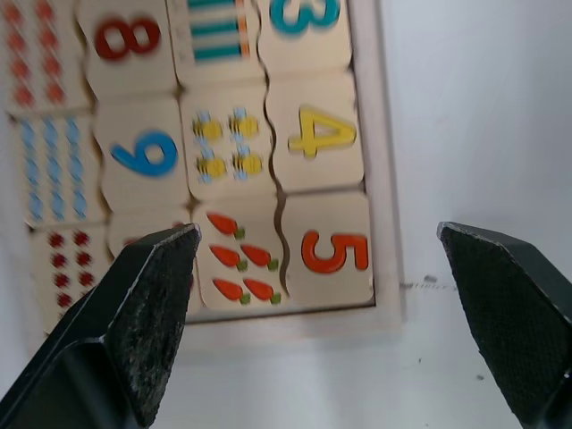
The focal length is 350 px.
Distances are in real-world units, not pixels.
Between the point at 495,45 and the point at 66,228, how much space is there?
0.494 feet

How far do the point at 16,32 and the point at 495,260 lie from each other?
0.15 m

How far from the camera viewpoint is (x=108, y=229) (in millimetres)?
114

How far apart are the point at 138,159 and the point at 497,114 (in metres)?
0.12

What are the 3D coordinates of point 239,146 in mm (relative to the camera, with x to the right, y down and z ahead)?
(-15, -21, 110)

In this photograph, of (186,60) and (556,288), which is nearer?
(556,288)

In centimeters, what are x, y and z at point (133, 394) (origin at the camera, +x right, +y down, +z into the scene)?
(-2.8, 3.3, 6.3)

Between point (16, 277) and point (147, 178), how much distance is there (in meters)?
0.06

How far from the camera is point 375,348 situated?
0.12 meters

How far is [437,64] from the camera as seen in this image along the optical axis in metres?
0.11

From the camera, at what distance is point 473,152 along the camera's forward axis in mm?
112

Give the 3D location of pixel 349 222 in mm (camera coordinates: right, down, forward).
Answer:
(20, 3, 112)

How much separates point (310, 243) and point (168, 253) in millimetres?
47

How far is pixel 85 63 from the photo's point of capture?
0.11m

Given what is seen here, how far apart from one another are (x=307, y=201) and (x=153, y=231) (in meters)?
0.05

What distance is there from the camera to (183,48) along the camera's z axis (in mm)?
108

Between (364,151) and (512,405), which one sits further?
(364,151)

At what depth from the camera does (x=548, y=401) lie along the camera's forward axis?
0.06 meters

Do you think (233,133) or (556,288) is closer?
(556,288)

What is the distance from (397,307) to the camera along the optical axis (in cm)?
11.8

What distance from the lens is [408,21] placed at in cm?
10.9
